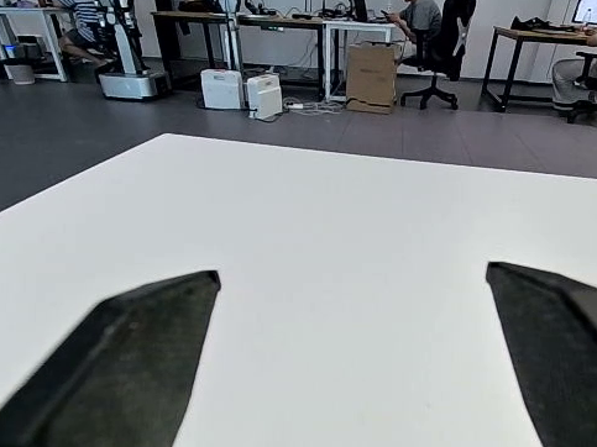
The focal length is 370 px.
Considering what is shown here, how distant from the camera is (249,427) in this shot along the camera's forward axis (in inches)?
7.51

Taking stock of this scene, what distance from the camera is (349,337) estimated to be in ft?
0.823

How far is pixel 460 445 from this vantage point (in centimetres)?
18.1

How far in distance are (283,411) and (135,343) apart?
16.0cm

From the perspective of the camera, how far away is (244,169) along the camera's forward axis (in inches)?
20.61

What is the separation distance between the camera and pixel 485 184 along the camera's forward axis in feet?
1.590

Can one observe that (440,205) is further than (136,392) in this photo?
Yes

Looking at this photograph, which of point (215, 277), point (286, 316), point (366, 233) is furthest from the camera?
point (366, 233)

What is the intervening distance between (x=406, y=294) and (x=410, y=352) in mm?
62

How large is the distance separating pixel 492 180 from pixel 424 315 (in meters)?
0.311

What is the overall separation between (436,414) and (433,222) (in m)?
0.237

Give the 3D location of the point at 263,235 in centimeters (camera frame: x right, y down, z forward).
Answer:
(-3.4, 1.2, 37.7)

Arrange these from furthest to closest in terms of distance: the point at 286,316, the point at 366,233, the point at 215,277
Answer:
the point at 366,233 → the point at 286,316 → the point at 215,277

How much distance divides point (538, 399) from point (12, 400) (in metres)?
0.087

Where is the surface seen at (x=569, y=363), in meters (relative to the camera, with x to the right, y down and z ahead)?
(0.047, 0.024, 0.059)

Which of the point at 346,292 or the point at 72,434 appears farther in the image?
the point at 346,292

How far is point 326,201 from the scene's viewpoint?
0.442 metres

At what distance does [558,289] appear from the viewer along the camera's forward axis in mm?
65

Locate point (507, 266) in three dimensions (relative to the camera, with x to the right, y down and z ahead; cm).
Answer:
(4.9, 1.0, 8.5)

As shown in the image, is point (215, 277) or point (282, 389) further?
point (282, 389)

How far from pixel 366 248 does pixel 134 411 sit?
1.000 ft

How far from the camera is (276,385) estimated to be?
214mm

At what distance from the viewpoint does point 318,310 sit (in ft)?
0.902
